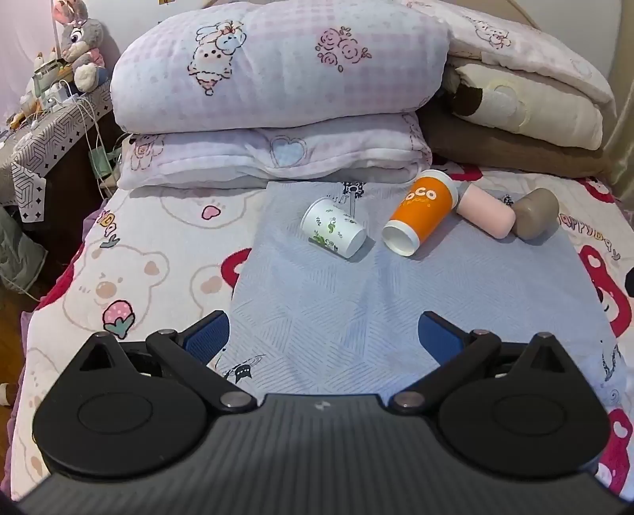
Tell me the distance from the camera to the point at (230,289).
around 16.9 inches
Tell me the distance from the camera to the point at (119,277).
around 16.8 inches
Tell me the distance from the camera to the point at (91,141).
around 34.0 inches
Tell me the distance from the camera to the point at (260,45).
around 15.1 inches
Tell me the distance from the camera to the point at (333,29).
around 14.6 inches
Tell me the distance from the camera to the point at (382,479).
around 1.5 inches
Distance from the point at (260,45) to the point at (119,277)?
around 17.9 inches
